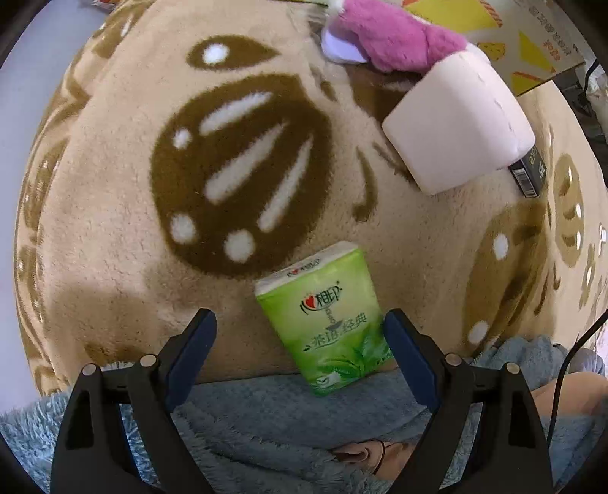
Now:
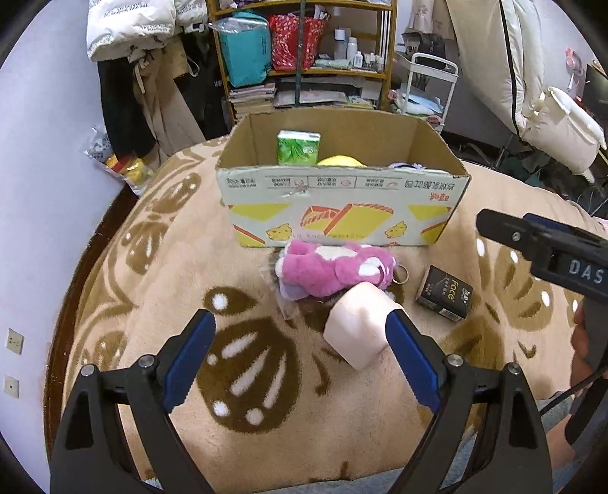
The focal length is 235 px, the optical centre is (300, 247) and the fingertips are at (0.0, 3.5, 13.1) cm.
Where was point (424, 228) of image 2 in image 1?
[520, 70]
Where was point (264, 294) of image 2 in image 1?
[292, 45]
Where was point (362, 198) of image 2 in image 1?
out of view
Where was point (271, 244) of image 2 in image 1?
[313, 2]
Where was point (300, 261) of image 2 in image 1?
[376, 1]
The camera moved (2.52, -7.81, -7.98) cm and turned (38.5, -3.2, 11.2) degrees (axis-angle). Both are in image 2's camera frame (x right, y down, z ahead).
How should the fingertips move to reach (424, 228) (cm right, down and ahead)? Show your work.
In image 1: (520, 70)
Lens distortion: too large to triangulate
Depth ≈ 23.4 cm
Right of the camera ≈ 13.7 cm
Down from the camera ≈ -2.2 cm
From the fingertips = (right, down, depth) - fingertips = (13.7, -2.2, 23.4) - (0.0, 3.5, 13.1) = (13.7, -5.7, 10.3) cm
If I closed now, would that point be between the fingertips? no
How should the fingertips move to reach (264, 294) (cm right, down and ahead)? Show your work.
In image 1: (292, 45)
Lens distortion: too large to triangulate
Depth ≈ 23.8 cm
Right of the camera = (x - centre x) · depth / focal length = (264 - 300) · 23.8 / 235 = -3.6 cm
Down from the camera = (y - centre y) · depth / focal length = (294 - 247) · 23.8 / 235 = 4.8 cm
From the fingertips = (right, down, depth) - fingertips = (-3.6, 4.8, 23.8) - (0.0, 3.5, 13.1) = (-3.6, 1.3, 10.7) cm
If I closed now, would that point be between the fingertips? no
